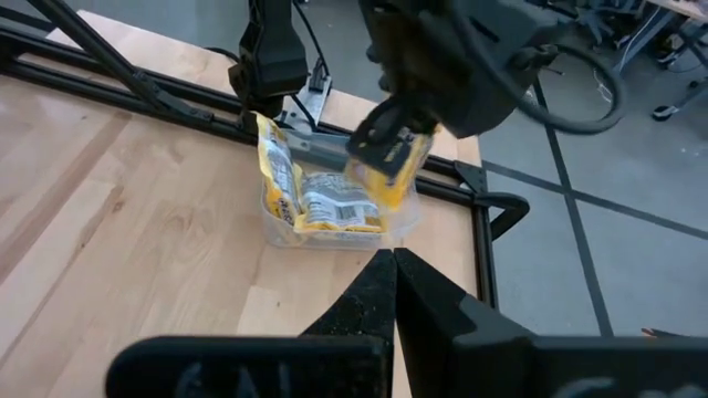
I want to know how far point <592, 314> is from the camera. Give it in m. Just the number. 1.599
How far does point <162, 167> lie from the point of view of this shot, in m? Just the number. 0.478
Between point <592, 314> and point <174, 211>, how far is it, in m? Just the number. 1.807
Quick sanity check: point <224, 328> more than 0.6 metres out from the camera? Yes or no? no
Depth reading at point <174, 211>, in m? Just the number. 0.448
